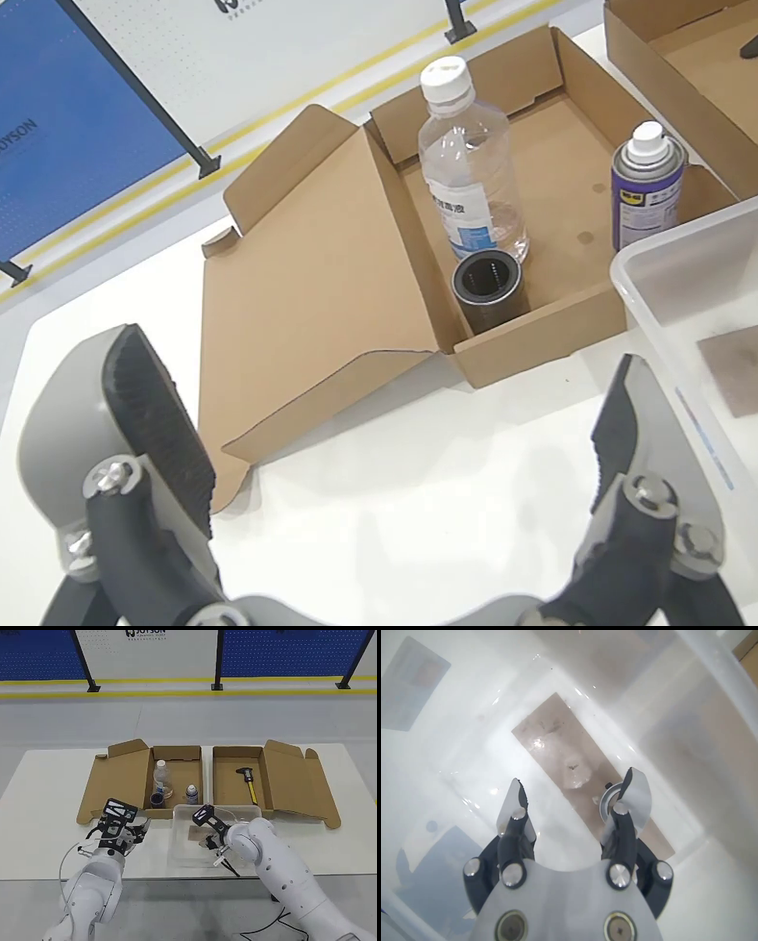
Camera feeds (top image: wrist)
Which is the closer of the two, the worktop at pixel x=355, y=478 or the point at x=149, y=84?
the worktop at pixel x=355, y=478

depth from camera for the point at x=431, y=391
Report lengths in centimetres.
37.8 centimetres

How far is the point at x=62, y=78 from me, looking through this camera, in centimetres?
215.0 centimetres

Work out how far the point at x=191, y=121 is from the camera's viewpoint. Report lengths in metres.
2.430 metres

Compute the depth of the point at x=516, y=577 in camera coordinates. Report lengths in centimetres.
28.5 centimetres

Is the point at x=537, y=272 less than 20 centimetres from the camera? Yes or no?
no

